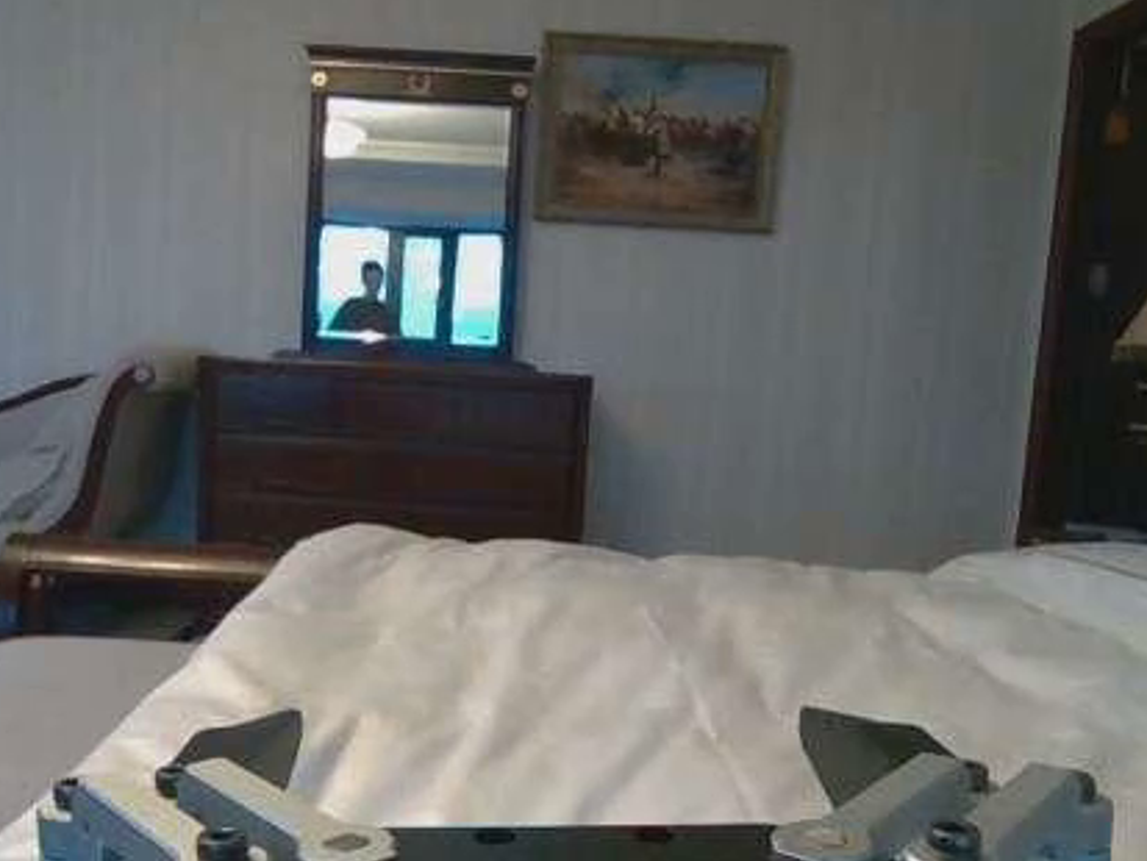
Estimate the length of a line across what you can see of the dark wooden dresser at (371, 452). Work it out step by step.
True size ≈ 112.4 cm
Edge pixels: (201, 452), (584, 452)
Size in the image = 584 - 201 = 383 px
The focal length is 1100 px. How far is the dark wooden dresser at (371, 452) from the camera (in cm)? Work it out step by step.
Distance from the camera = focal length * true size / size in the image = 1100 * 112.4 / 383 = 322.8 cm
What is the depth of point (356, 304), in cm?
363.8
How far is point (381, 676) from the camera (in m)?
1.001
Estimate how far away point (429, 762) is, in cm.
80.6
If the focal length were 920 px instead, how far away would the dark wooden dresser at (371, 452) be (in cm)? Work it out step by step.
Distance from the camera = focal length * true size / size in the image = 920 * 112.4 / 383 = 270.0 cm
